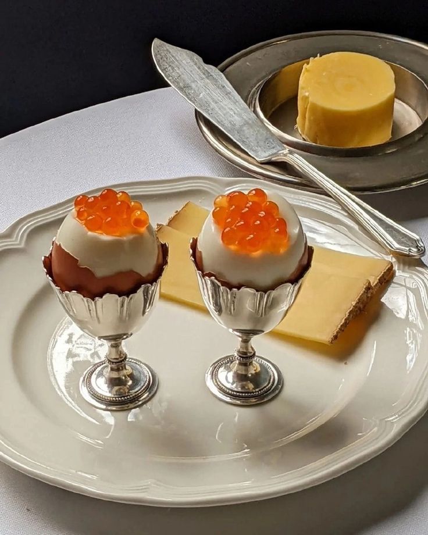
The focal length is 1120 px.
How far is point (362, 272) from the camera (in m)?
0.488
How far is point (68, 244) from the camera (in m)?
0.406
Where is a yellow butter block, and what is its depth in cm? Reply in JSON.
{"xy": [346, 100], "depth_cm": 59.1}
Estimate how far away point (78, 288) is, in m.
0.410
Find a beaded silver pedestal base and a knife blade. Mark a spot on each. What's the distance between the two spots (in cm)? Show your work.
Beaded silver pedestal base: at (243, 380), depth ≈ 44.5 cm
Knife blade: at (214, 99), depth ≈ 59.9 cm
Difference across the image ≈ 13.5 cm
Depth difference = 59.9 - 44.5 = 15.4 cm
Total distance = sqrt(difference across the image^2 + depth difference^2) = sqrt(13.5^2 + 15.4^2) = 20.5 cm
